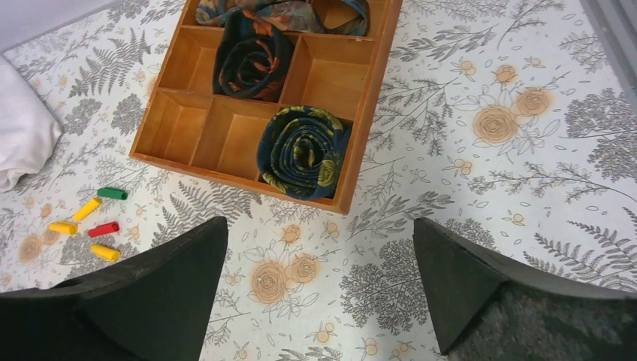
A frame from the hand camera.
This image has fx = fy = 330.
1. I want the one farther from the camera, the point at (x=534, y=344) or the point at (x=570, y=40).
1. the point at (x=534, y=344) 2. the point at (x=570, y=40)
2.
2. Measured from the camera, is the point at (x=49, y=286) farther than the point at (x=452, y=194)?
1. Yes 2. No
1.
3. Estimate the real-world distance between the wooden tray located at (x=369, y=120) and the point at (x=309, y=262).
1. 16.0 cm 2. 10.1 cm
1.
4. Is it the case that the wooden tray located at (x=369, y=120) is closer to the camera than the point at (x=164, y=146)?
1. No 2. Yes
2.
5. Give me the range from the camera to the point at (x=309, y=262).
1. 33.9 cm 2. 71.8 cm
1.
